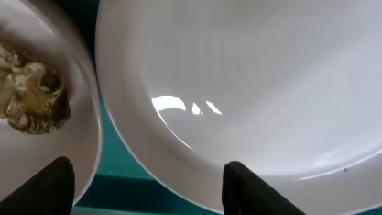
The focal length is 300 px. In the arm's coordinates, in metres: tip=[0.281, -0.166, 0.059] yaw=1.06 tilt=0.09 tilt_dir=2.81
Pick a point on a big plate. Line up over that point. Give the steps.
Big plate: at (267, 48)
Spot straight below the gripper: (149, 91)
Gap right in the picture ≈ 0.056 m
Gap up in the picture ≈ 0.025 m
Picture right, in the arm's axes = (cos(yaw), sin(yaw)) = (cos(1.06), sin(1.06)) = (0.489, 0.872)
Picture up, in the arm's axes = (-sin(yaw), cos(yaw)) = (-0.872, 0.489)
Move = gap right * picture right + gap up * picture up = 0.056 * (0.489, 0.872) + 0.025 * (-0.872, 0.489) = (0.006, 0.061) m
New position = tip + move = (0.281, -0.166) + (0.006, 0.061) = (0.287, -0.105) m
Distance to move = sqrt(0.006^2 + 0.061^2) = 0.061 m
Lined up to begin with (within 0.02 m)? 0.061 >= 0.02, so no
